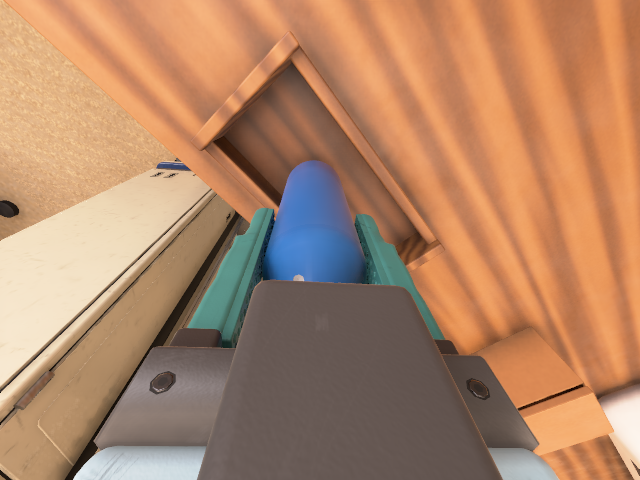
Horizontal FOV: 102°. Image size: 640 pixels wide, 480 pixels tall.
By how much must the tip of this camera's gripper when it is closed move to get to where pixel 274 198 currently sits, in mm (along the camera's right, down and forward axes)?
(-41, -29, 82)

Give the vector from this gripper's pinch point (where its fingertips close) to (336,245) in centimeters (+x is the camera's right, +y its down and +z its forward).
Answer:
(1.1, 1.4, -5.7)

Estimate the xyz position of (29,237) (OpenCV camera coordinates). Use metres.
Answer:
(-0.488, -0.004, 0.433)

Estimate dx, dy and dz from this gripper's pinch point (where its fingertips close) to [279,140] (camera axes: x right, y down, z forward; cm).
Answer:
(-3.5, -8.3, 7.6)

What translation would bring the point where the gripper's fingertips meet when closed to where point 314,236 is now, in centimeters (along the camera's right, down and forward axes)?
(0.1, 1.0, -5.7)

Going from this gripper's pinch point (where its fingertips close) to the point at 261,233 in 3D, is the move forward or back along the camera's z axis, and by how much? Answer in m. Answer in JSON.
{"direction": "back", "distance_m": 0.036}

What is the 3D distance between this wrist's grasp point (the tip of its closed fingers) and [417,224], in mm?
136

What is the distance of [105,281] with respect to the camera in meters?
0.357

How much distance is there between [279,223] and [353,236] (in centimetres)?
4.0

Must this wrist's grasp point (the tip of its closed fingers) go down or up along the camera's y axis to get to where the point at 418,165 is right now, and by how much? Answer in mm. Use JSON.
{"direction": "up", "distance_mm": 67}

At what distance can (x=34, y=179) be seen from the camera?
1026mm

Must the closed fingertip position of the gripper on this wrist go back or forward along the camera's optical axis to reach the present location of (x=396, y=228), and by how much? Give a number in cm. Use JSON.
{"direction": "forward", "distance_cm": 12.6}

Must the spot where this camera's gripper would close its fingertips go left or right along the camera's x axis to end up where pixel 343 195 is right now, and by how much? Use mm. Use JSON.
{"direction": "right", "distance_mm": 20}

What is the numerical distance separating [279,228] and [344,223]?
0.108 ft

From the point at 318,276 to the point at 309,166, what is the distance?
13.6cm

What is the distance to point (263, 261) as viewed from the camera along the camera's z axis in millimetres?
123

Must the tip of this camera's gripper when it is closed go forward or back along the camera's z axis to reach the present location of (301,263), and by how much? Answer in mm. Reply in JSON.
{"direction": "back", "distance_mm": 63}

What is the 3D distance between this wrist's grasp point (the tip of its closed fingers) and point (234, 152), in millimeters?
124

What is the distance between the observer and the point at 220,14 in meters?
0.207

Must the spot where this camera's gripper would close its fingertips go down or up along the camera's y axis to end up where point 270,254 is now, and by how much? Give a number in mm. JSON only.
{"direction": "down", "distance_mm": 18}
